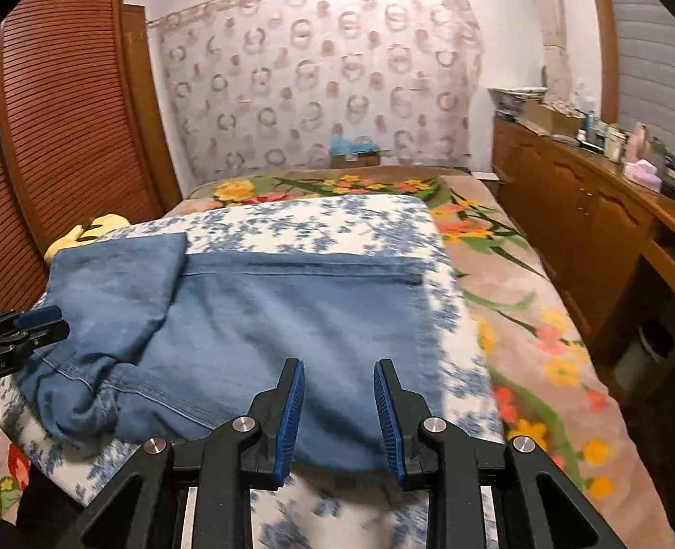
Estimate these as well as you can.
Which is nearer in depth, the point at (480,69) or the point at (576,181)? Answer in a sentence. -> The point at (576,181) is closest.
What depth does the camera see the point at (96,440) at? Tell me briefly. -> 0.17 metres.
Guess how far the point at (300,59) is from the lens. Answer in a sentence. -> It's roughly 1.66 metres from the lens.
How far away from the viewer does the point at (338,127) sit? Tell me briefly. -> Somewhere near 1.94 metres.
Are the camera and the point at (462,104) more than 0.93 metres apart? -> yes
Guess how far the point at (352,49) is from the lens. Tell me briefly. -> Around 1.60 metres.
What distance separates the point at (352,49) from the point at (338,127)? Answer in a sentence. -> The distance is about 0.58 metres.
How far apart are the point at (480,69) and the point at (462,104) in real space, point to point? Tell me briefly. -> Around 0.31 metres, point to point.
